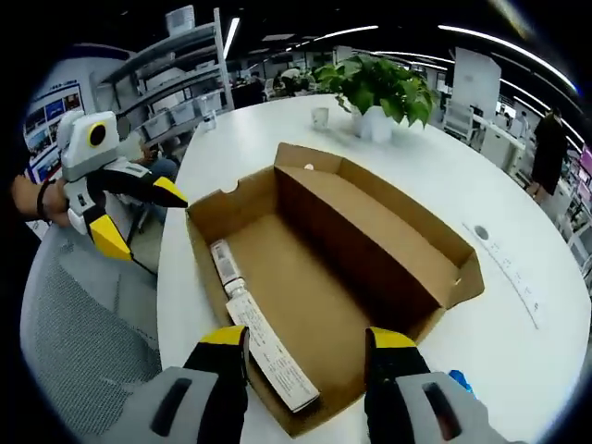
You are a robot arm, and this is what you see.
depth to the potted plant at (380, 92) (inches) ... 16
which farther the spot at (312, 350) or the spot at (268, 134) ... spot at (268, 134)
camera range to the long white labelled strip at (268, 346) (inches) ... 6
